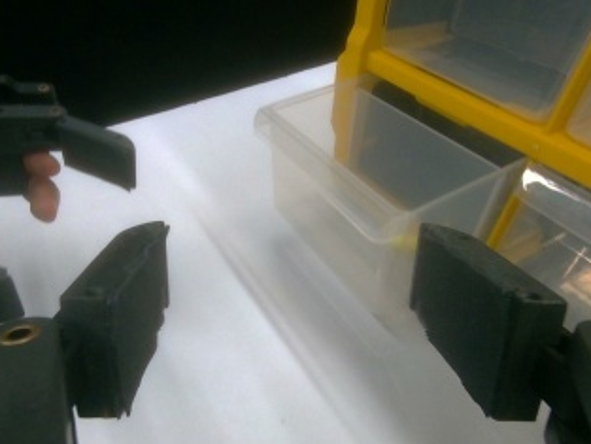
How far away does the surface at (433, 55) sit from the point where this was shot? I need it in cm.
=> Estimated at 24.6 cm.
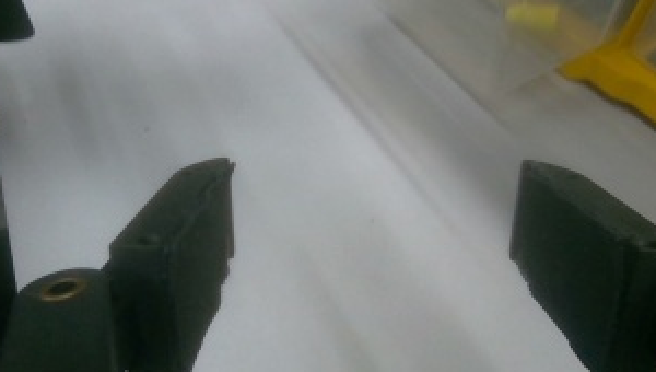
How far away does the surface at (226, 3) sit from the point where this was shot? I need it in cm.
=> Estimated at 30.7 cm.
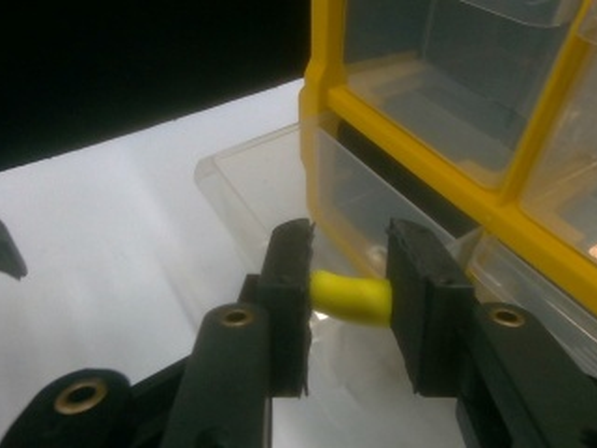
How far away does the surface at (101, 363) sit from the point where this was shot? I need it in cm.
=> Estimated at 25.0 cm.
